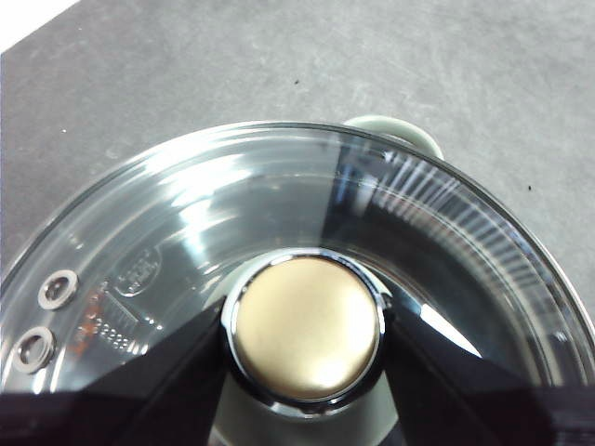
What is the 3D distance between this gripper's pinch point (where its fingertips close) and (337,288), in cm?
2.6

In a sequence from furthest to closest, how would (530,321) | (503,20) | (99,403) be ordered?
(503,20) → (530,321) → (99,403)

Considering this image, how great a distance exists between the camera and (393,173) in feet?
0.601

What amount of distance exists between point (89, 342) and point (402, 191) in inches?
5.51

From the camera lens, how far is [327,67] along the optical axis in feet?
1.462

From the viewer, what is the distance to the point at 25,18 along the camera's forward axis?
0.451 metres

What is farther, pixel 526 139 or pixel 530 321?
pixel 526 139

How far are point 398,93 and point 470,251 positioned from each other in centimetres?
29.4

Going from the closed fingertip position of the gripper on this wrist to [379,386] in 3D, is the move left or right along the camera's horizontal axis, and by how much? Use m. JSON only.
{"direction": "right", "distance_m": 0.021}

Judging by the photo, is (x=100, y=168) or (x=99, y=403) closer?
(x=99, y=403)

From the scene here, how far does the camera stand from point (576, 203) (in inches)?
14.52

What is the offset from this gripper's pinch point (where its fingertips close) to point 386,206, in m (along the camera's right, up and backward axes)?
(0.036, 0.034, -0.053)

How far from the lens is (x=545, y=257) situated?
163 millimetres

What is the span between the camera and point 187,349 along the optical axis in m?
0.094

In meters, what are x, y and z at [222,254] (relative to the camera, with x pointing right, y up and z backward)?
(-0.037, -0.014, -0.193)

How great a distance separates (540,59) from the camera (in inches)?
17.97

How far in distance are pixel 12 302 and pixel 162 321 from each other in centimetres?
5.5

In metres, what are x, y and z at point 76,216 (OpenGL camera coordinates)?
(-0.091, 0.003, -0.171)

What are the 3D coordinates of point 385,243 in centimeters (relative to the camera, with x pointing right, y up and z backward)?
(3.6, -0.9, -18.8)

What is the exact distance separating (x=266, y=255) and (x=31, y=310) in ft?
0.332

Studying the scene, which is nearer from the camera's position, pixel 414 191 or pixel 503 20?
pixel 414 191

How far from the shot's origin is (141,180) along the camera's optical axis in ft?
0.588

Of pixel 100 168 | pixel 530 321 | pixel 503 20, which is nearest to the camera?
pixel 530 321

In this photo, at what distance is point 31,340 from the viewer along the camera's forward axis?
0.154 meters

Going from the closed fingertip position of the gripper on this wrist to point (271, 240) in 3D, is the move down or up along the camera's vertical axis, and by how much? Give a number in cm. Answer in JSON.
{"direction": "up", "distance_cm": 1.9}

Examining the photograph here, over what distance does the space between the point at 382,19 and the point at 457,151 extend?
0.198 meters

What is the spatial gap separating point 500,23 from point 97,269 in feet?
1.660
